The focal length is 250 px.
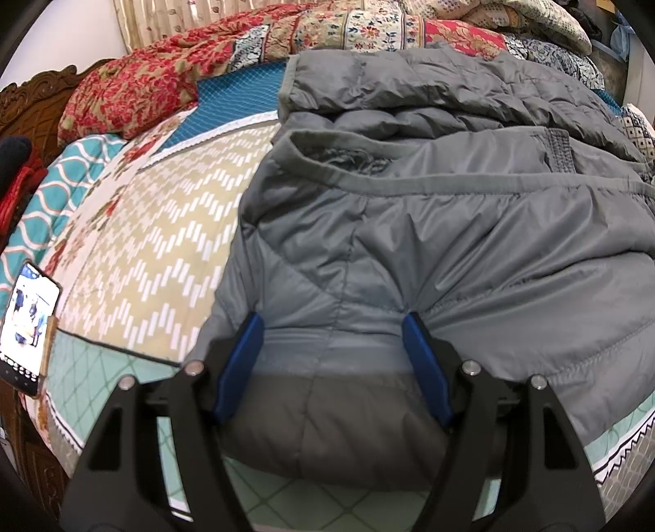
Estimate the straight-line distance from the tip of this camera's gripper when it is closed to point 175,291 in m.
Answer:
0.10

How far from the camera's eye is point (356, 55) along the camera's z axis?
0.581ft

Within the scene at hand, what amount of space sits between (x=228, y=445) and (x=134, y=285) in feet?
0.42

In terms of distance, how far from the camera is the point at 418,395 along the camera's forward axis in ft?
0.28

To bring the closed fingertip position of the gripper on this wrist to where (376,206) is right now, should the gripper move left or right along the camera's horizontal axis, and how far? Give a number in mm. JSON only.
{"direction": "right", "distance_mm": 22}

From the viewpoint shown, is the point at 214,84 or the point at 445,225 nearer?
the point at 445,225

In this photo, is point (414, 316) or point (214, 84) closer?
point (414, 316)

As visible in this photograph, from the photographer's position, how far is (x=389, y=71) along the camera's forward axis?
156 mm

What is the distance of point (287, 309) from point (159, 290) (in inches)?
3.66

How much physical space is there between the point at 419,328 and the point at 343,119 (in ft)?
0.48

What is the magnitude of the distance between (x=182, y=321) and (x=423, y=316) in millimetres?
125

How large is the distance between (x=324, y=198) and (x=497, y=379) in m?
0.10

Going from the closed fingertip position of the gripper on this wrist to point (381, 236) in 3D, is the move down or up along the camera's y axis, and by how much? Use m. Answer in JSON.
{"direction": "up", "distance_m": 0.045}

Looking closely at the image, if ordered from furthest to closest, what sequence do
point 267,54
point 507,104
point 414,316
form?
point 267,54 → point 507,104 → point 414,316

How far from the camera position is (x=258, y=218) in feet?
0.38

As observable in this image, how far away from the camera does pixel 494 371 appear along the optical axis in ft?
0.25

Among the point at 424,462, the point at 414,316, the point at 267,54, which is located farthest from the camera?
the point at 267,54

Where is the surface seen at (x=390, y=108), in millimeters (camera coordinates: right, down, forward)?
(45, -115, 164)

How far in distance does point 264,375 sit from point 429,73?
0.25m

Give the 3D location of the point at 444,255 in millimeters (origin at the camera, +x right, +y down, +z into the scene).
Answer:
(50, -2, 104)

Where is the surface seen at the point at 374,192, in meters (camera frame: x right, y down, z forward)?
(0.021, -0.032, 0.118)

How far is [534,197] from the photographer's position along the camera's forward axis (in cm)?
9.0

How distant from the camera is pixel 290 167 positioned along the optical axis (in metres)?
0.11

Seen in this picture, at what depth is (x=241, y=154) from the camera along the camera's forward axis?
221mm

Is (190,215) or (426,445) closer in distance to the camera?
(426,445)

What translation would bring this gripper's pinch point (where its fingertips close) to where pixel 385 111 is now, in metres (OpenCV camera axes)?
(0.041, -0.147, 0.034)

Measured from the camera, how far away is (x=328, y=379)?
0.315ft
